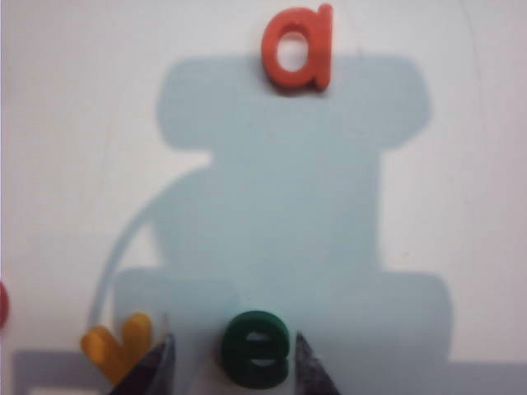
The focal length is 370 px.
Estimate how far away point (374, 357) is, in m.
0.121
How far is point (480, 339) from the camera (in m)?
0.119
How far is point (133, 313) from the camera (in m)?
0.123
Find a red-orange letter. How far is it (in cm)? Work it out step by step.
Position in the image: (314, 25)
Endpoints: (262, 45), (330, 47)
Size in pixels = √((330 - 262)² + (47 - 45)²) = 68 px
True size ≈ 2.0 cm
Distance from the camera = focal length × true size / size in pixels = 370 × 2.0 / 68 = 10.9 cm
